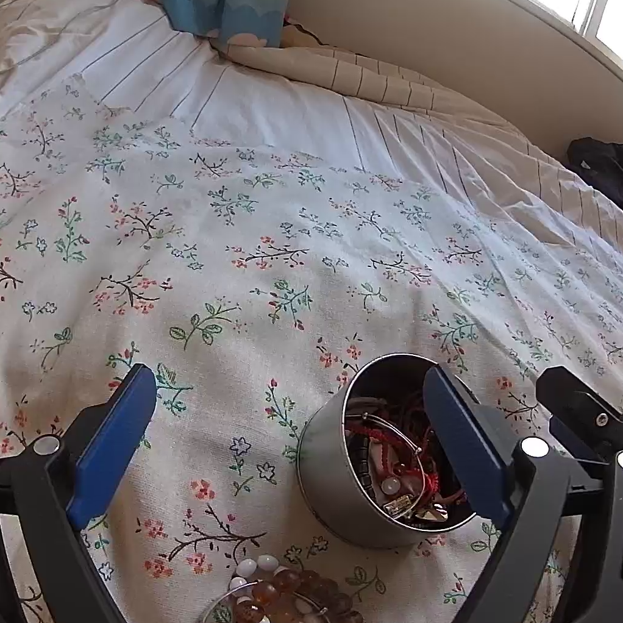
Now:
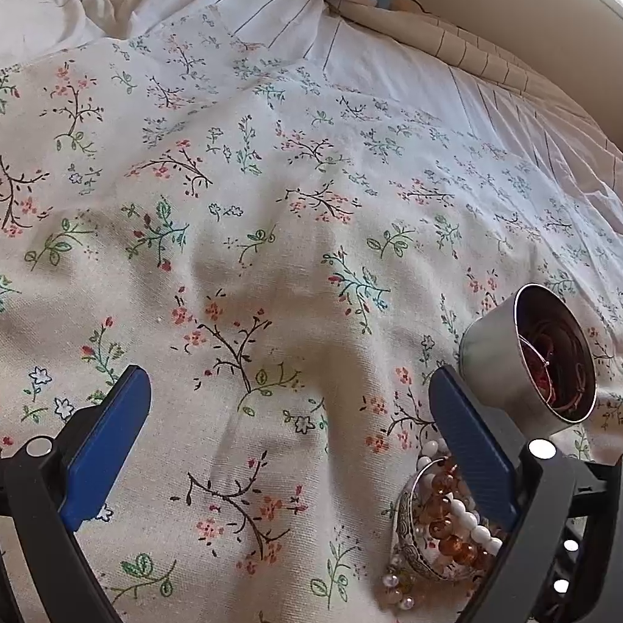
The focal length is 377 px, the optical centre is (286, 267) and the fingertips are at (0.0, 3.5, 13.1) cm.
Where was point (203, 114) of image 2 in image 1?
[33, 203]
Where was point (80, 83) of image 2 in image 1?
out of view
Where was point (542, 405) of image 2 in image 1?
[386, 516]
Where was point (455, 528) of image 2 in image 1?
out of view
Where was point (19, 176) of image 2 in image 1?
out of view
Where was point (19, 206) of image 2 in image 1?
out of view
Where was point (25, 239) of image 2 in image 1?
out of view
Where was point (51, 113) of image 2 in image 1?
out of view
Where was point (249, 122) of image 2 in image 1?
[72, 206]
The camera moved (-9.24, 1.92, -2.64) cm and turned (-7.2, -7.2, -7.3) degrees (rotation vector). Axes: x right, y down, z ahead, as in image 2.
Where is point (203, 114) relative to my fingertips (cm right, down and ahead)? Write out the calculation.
Same point in image 1: (33, 203)
Lens distortion: too large to triangulate
Depth ~ 27.8 cm
Right of the camera ~ -6.6 cm
Down from the camera ~ -12.2 cm
From the fingertips = (right, down, depth) - fingertips = (-6.6, -12.2, 27.8) - (0.0, 3.5, 13.1) = (-6.6, -15.7, 14.7) cm
Between the fingers? no
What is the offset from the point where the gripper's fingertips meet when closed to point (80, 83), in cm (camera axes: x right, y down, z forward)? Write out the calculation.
Same point in image 1: out of view, so can't triangulate
Depth ~ 23.0 cm
Right of the camera ~ -15.7 cm
Down from the camera ~ -14.0 cm
From the fingertips = (right, down, depth) - fingertips = (-15.7, -14.0, 23.0) - (0.0, 3.5, 13.1) = (-15.7, -17.5, 9.9) cm
Between the fingers? no
